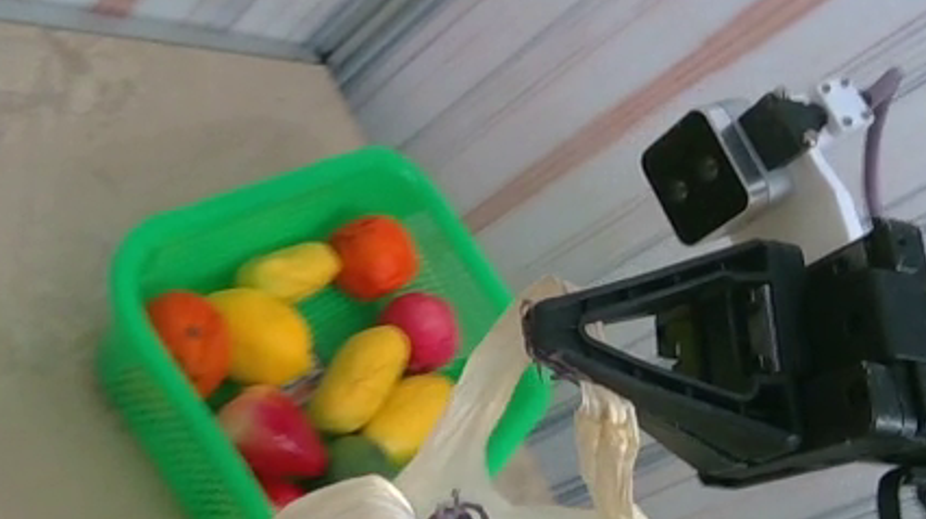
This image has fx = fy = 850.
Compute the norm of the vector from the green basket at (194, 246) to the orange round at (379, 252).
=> Around 19.4 centimeters.
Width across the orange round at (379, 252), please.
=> Around 6.4 centimeters.
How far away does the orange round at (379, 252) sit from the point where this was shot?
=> Around 70.4 centimeters.
